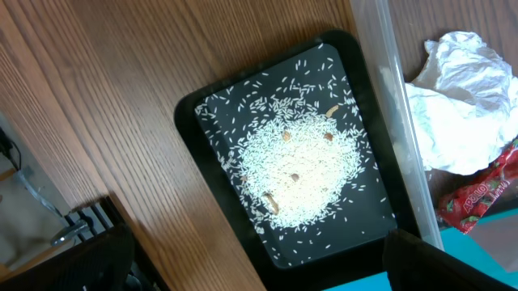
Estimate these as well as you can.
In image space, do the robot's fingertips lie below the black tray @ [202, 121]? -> yes
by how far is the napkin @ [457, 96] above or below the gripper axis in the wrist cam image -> up: 1.2 centimeters
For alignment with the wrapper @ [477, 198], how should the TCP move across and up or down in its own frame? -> right: 22.4 centimeters, then down: 9.3 centimeters
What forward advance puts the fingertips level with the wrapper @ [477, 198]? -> 14.6 centimeters
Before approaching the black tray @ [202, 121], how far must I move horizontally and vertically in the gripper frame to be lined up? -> left: 6.5 centimeters, then down: 3.4 centimeters
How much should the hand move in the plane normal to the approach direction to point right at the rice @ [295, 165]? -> right: 4.2 centimeters, then down: 8.3 centimeters
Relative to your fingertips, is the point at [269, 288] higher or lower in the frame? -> lower
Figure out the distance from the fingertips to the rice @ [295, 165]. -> 21.6 centimeters
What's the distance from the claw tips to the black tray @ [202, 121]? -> 22.2 centimeters
